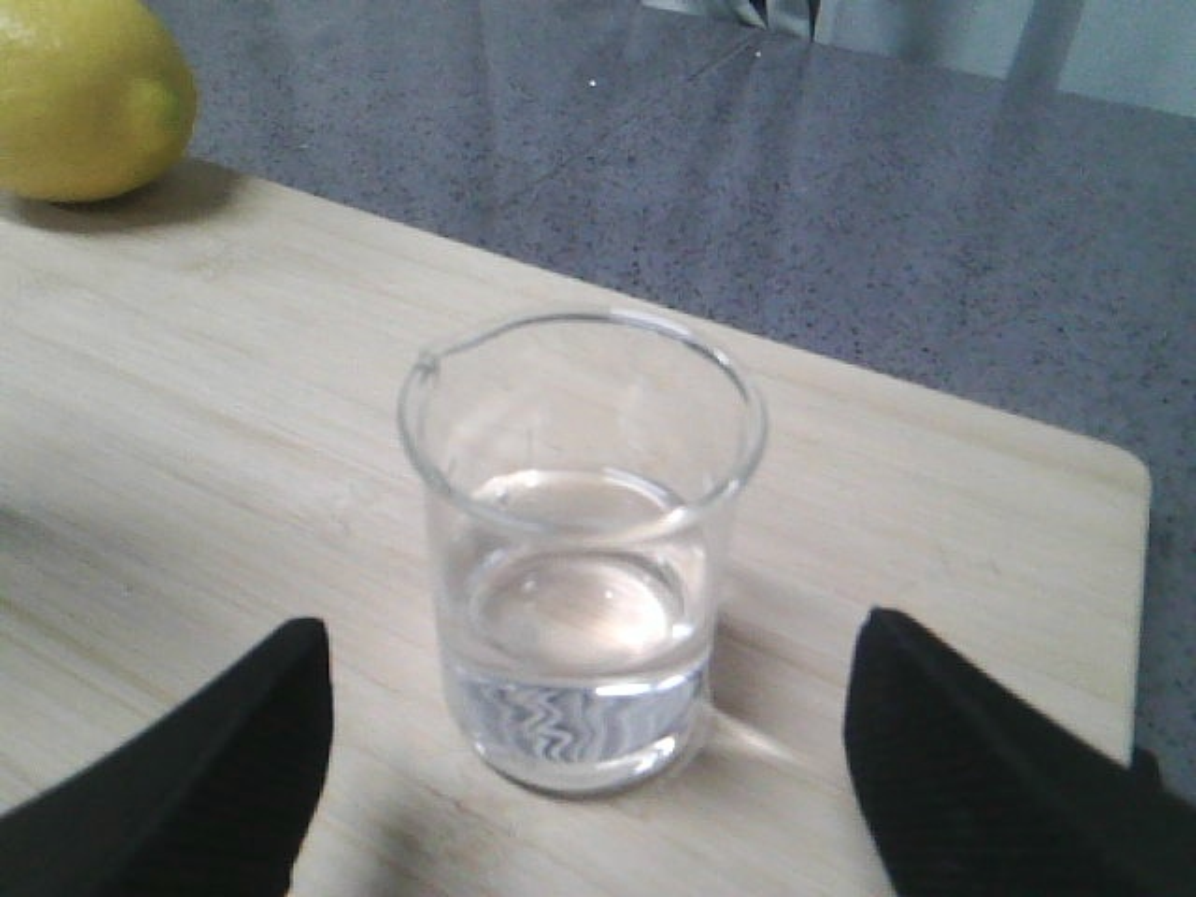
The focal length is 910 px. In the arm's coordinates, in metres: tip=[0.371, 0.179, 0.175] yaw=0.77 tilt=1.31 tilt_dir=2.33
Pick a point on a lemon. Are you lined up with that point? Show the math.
Lemon: pixel (98, 85)
Going straight down, the gripper lands at: (604, 834)
Gap right in the image ~ -0.134 m
Gap up in the image ~ 0.180 m
Image right, in the arm's axes = (cos(yaw), sin(yaw)) = (cos(0.77), sin(0.77)) = (0.718, 0.696)
Image up, in the arm's axes = (-sin(yaw), cos(yaw)) = (-0.696, 0.718)
Move = gap right * image right + gap up * image up = -0.134 * (0.718, 0.696) + 0.180 * (-0.696, 0.718) = (-0.221, 0.036) m
New position = tip + move = (0.371, 0.179) + (-0.221, 0.036) = (0.150, 0.215) m
Length of the move = sqrt((-0.221)**2 + 0.036**2) = 0.224 m
Lined up (within 0.02 m)? 0.224 >= 0.02, so no
